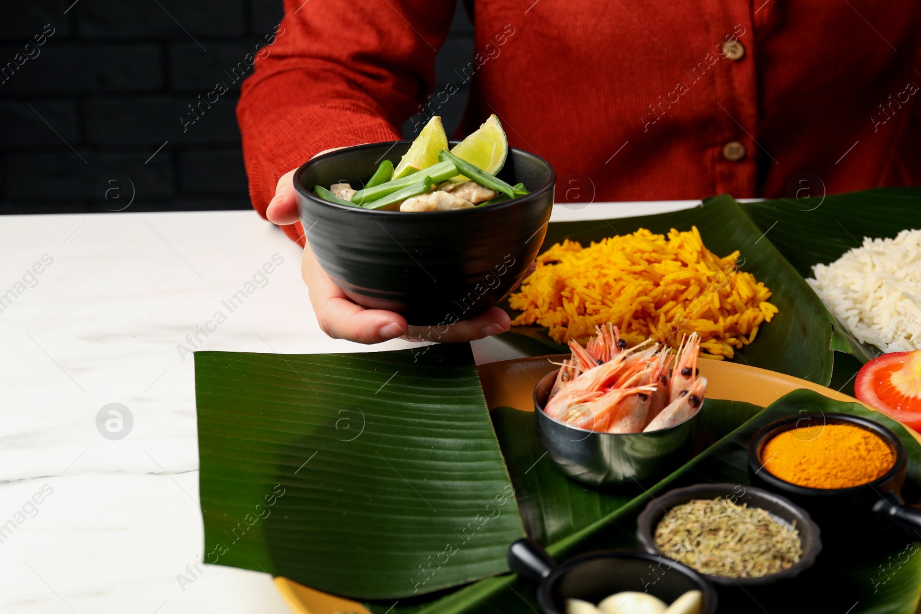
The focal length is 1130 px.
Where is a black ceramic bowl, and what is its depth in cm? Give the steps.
Location: (423, 242)
Edge pixels: (305, 229), (539, 248)
Span in the image = sqrt((539 - 305)^2 + (248 - 229)^2) = 235 px
Physical span ≈ 12.1 cm
Distance from the camera = focal length * physical span / span in the image = 1130 * 12.1 / 235 = 58.2 cm
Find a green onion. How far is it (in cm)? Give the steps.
Location: (403, 182)
Edge pixels: (352, 199), (456, 167)
Span in the image = sqrt((456 - 352)^2 + (199 - 167)^2) = 109 px
Physical span ≈ 5.8 cm
Distance from the camera = focal length * physical span / span in the image = 1130 * 5.8 / 109 = 60.1 cm
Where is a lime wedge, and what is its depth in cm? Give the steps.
Location: (483, 147)
Edge pixels: (455, 180), (501, 124)
Span in the image = sqrt((501 - 455)^2 + (180 - 124)^2) = 72 px
Physical span ≈ 4.1 cm
Distance from the camera = focal length * physical span / span in the image = 1130 * 4.1 / 72 = 64.3 cm
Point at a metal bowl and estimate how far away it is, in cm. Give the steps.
Location: (612, 447)
Edge pixels: (538, 434), (687, 458)
Span in the image = sqrt((687 - 538)^2 + (458 - 434)^2) = 151 px
Physical span ≈ 7.4 cm
Distance from the camera = focal length * physical span / span in the image = 1130 * 7.4 / 151 = 55.4 cm
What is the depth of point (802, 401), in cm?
59.1
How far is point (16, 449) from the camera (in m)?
0.617
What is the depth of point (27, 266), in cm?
84.9
